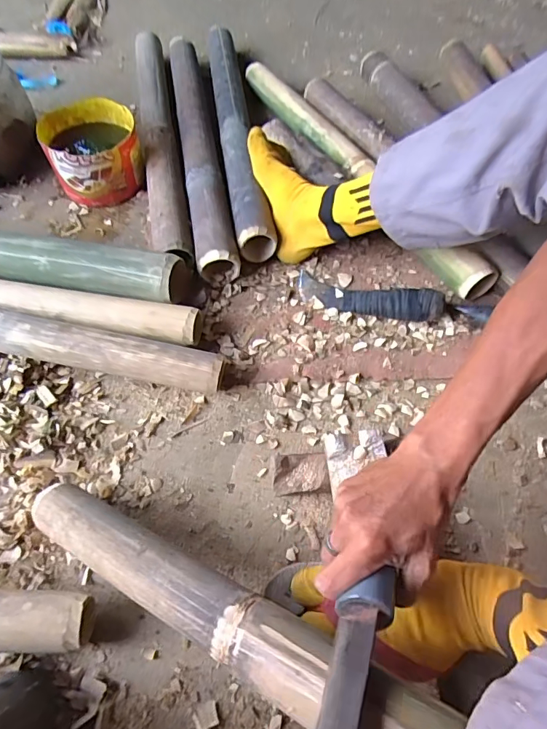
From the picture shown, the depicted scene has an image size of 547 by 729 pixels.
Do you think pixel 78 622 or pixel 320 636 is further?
pixel 78 622

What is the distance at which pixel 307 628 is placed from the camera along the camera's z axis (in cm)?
31.9

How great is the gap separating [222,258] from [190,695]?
49.7cm

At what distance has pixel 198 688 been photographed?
1.413 ft

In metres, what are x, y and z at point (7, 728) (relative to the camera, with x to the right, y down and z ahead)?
(-0.204, 0.280, 0.345)

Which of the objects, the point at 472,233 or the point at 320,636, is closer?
the point at 320,636

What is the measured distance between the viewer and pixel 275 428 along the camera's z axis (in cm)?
55.8

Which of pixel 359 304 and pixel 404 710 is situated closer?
pixel 404 710

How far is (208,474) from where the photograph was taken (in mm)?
535

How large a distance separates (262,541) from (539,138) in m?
0.463

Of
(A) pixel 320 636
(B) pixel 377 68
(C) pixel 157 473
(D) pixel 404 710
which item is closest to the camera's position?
(D) pixel 404 710

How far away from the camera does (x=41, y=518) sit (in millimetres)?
459

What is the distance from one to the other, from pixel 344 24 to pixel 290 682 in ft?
4.335

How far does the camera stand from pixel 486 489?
20.56 inches

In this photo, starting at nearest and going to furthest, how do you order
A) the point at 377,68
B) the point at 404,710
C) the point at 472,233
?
the point at 404,710 < the point at 472,233 < the point at 377,68

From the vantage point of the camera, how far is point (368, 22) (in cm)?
106.8

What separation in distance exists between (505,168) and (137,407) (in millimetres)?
479

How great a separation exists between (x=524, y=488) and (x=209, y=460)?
371mm

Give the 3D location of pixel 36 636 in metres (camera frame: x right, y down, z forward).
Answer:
(-0.212, 0.244, 0.402)

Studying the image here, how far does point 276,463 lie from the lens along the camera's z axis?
49.8cm

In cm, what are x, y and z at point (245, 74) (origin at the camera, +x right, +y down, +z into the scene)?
(-5.7, -58.9, 91.1)

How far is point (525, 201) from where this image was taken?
41.4 centimetres

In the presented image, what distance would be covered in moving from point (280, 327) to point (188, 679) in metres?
0.414
